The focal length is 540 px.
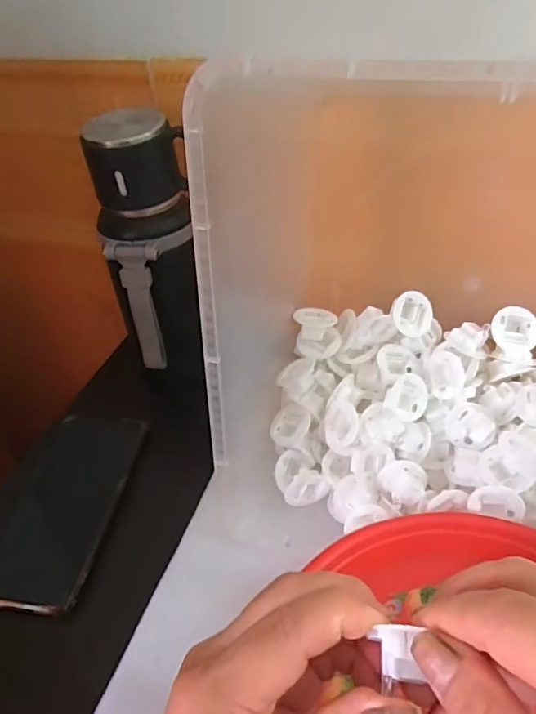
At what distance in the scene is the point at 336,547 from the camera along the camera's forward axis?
33.3 centimetres

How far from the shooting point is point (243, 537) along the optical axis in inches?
14.73

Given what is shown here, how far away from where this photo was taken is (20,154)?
90.2cm

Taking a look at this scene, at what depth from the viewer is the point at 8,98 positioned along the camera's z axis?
32.67 inches

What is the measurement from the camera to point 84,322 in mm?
1083

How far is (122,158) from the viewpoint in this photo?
39.6cm

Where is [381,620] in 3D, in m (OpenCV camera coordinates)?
(0.041, 0.094, 0.193)

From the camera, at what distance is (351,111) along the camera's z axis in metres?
0.352

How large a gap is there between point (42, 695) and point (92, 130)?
46.7 cm

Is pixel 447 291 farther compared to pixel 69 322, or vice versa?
pixel 69 322

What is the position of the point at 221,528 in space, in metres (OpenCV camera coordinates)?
(-0.032, 0.120, 0.379)

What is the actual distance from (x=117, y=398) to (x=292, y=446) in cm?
20.9

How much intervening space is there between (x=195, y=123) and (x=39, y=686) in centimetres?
47.3

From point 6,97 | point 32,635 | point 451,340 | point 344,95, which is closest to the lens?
point 344,95

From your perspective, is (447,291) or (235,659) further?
(447,291)

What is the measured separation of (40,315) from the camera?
1.032 meters

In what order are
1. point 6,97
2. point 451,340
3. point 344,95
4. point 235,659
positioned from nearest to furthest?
1. point 235,659
2. point 344,95
3. point 451,340
4. point 6,97

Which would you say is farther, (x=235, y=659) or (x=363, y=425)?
(x=363, y=425)

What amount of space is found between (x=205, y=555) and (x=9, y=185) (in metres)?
0.793

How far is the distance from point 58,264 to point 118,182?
694 mm

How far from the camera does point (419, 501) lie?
35.5cm

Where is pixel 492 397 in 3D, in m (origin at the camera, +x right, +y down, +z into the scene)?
(0.157, 0.028, 0.380)

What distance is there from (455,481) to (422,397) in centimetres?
6.1
